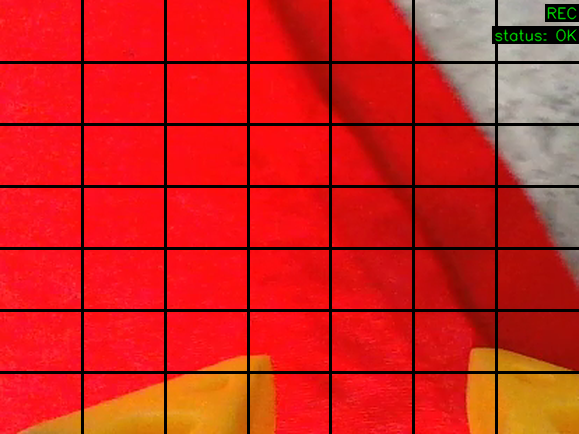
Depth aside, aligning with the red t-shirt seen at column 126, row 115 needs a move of 6 centimeters to the left and 3 centimeters up.
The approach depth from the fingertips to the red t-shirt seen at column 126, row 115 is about 5 centimeters.
